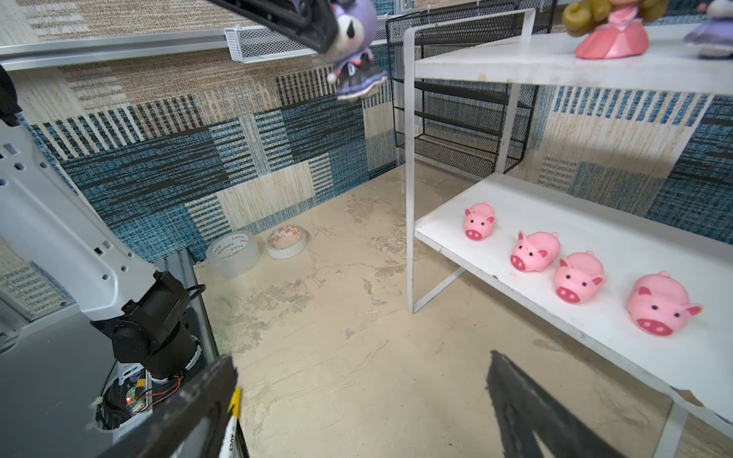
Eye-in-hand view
### Relative to the claw's center line in the wrist camera, how far up or down is the lilac eared toy located at (353, 43)?
In the end effector frame, the vertical misalignment between the approach axis and the lilac eared toy located at (353, 43) is 10.6 centimetres up.

### How far forward of the tool tip is the lilac eared toy located at (353, 43), along the tool axis?
To be level with the lilac eared toy located at (353, 43), the gripper must still advance 9.7 centimetres.

